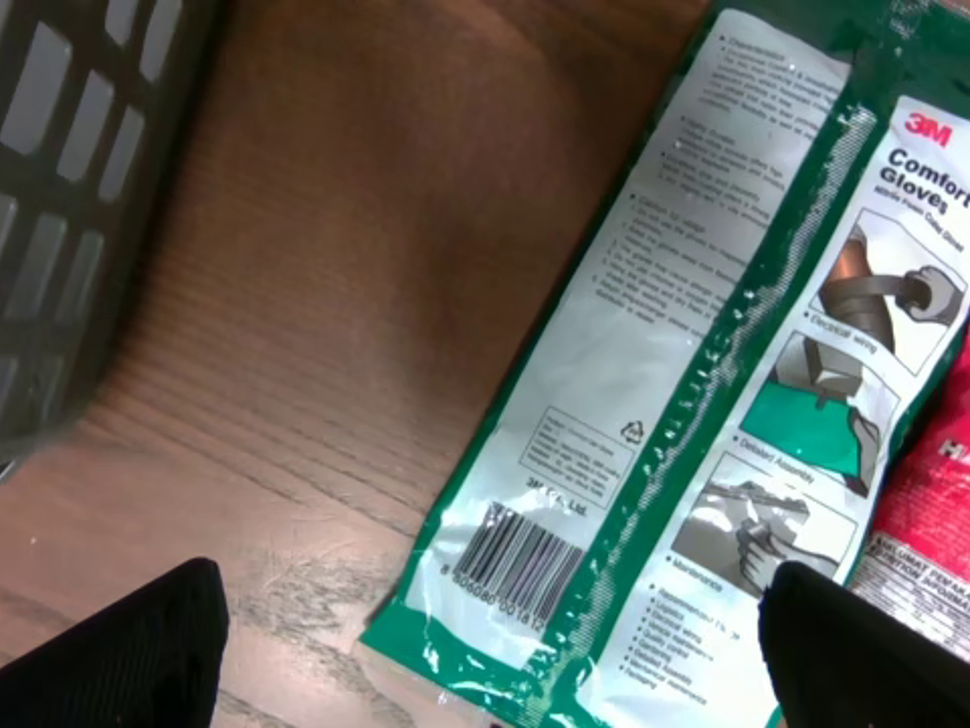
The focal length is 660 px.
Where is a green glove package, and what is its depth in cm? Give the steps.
Location: (823, 205)
Edges: (566, 277), (892, 452)
Apparent span = √((892 - 566)² + (452 - 277)²) = 370 px
Physical span ≈ 12.6 cm
Depth = focal length · physical span / apparent span = 660 · 12.6 / 370 = 22.5 cm
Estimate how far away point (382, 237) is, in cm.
23.3
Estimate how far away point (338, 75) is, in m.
0.233
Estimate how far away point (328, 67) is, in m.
0.233
